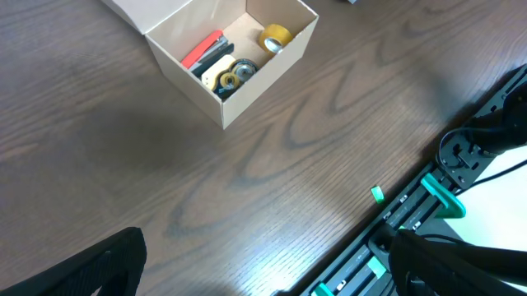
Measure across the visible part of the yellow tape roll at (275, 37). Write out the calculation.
True size ≈ 4.9 cm
Edges: (263, 48), (284, 27)
Size in the image = sqrt((284 - 263)^2 + (48 - 27)^2) = 30 px
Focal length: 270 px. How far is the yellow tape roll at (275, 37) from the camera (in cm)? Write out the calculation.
Distance = focal length * true size / size in the image = 270 * 4.9 / 30 = 44.1 cm
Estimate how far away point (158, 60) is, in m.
0.376
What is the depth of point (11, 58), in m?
0.404
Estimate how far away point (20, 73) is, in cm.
40.0
